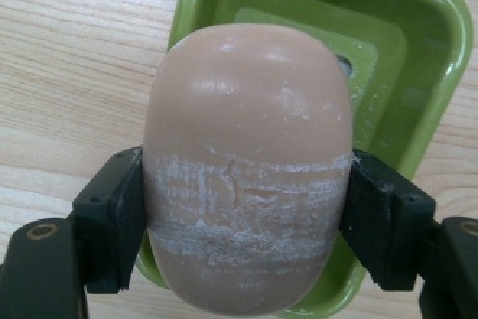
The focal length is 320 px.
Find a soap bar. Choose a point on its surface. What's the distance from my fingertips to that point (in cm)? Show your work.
Where the fingertips would meet: pixel (246, 176), depth ≈ 11.2 cm
Soap bar: pixel (249, 133), depth ≈ 6.9 cm
Ahead = object depth - fingertip depth = 6.9 - 11.2 = -4.3 cm
Right of the fingertips ≈ -0.3 cm
Down from the fingertips ≈ -1.2 cm
Straight-line distance = √(ahead² + right² + down²) = √((-4.3)² + (-0.3)² + (-1.2)²) = 4.5 cm
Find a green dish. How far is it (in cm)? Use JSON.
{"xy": [394, 28], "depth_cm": 11.5}
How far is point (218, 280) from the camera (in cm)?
8.1
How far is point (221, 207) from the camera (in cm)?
7.5
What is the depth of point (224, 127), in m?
0.07
